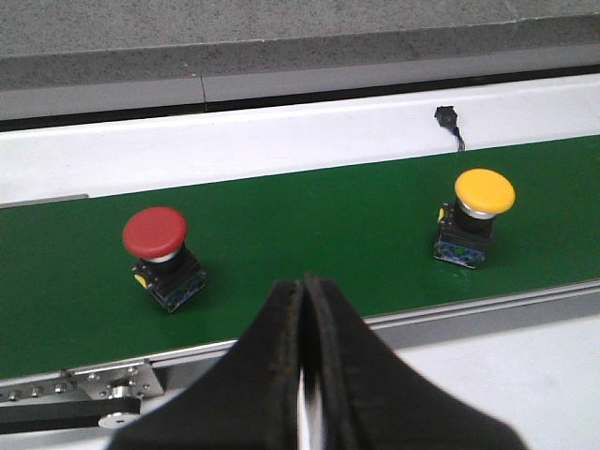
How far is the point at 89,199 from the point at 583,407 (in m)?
0.43

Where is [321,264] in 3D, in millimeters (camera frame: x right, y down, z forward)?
(16, 47, 355)

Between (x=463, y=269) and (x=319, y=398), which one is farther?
(x=463, y=269)

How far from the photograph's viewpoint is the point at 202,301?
33.4 centimetres

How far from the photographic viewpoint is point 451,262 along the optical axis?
0.36 meters

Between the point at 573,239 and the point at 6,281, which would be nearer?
the point at 6,281

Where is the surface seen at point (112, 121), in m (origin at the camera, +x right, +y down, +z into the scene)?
(-0.226, -0.099, 0.556)

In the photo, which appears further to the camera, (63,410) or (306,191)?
(306,191)

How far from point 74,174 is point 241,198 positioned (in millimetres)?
219

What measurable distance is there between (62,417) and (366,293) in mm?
218

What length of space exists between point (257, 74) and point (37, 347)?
0.37m

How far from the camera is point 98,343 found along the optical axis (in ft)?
1.02

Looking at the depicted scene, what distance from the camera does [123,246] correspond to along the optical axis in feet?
1.19

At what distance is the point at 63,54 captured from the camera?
47.5cm

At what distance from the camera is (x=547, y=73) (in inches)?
24.96

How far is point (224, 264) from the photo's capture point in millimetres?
353

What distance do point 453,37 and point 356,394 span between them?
21.45 inches

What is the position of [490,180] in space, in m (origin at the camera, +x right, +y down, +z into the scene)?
(0.131, -0.016, 0.320)

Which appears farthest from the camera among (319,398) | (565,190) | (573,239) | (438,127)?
(438,127)

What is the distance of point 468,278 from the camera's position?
0.35 m

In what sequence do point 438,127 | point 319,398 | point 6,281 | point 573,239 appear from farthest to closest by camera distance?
1. point 438,127
2. point 573,239
3. point 6,281
4. point 319,398

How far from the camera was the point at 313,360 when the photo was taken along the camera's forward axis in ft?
0.33

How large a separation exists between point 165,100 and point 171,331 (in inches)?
12.84
